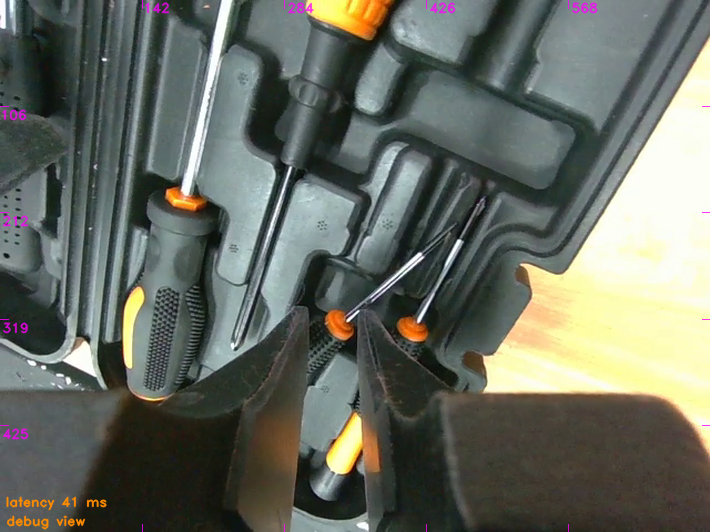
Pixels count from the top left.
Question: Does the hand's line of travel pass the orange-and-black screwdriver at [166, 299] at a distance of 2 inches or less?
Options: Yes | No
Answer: No

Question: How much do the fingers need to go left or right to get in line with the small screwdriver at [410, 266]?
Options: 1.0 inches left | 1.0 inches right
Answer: 1.0 inches right

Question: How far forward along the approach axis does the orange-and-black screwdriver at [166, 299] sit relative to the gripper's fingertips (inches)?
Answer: 0.6 inches

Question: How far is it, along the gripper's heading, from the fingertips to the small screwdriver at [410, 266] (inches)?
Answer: 0.3 inches

